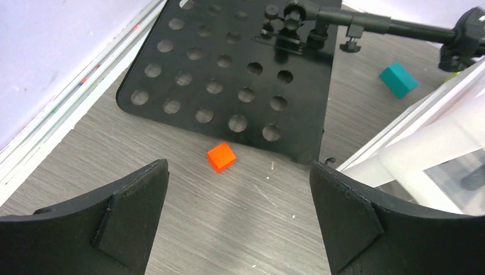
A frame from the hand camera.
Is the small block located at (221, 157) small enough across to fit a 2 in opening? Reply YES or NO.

YES

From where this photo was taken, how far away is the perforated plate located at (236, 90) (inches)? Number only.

12.8

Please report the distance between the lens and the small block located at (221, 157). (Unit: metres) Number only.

0.289

